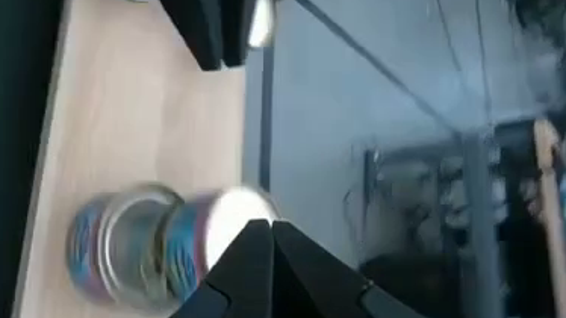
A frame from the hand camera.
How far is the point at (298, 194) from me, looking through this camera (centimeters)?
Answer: 217.4 centimeters.
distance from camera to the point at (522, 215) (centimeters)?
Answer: 231.0 centimeters.
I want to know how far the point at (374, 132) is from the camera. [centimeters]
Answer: 285.3 centimeters.
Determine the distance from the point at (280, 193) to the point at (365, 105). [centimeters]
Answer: 98.6 centimeters.
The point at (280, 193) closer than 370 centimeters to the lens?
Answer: Yes.
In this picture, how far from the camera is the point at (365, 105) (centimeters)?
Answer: 281.0 centimeters.
